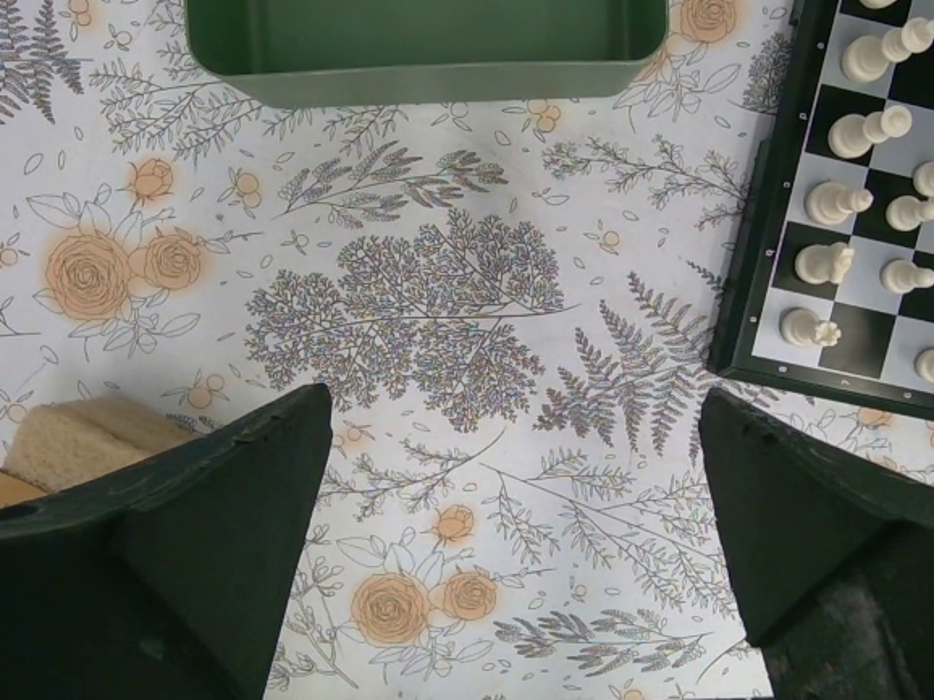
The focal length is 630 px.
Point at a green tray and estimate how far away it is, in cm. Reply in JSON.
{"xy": [307, 13], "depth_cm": 28.9}
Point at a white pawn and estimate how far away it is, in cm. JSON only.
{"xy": [907, 214], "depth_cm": 28.4}
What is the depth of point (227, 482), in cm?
9.7
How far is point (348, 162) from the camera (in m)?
0.298
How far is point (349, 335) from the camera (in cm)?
30.6
